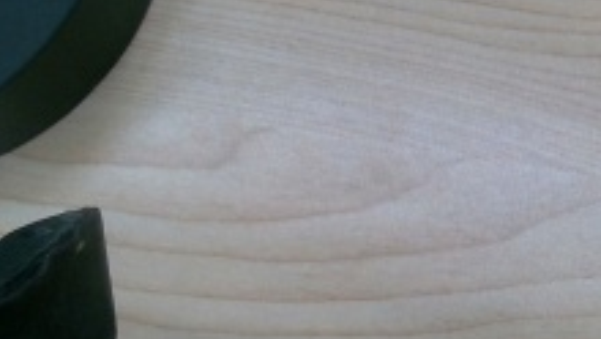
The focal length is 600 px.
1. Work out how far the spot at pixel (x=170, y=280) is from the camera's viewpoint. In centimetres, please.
15.9cm
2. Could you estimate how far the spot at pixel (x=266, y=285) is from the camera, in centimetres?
15.7cm
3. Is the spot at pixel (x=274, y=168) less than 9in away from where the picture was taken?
yes
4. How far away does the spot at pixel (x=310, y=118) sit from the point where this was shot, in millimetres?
164mm
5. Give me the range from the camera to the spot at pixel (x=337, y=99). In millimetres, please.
164mm
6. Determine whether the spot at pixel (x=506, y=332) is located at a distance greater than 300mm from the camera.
no
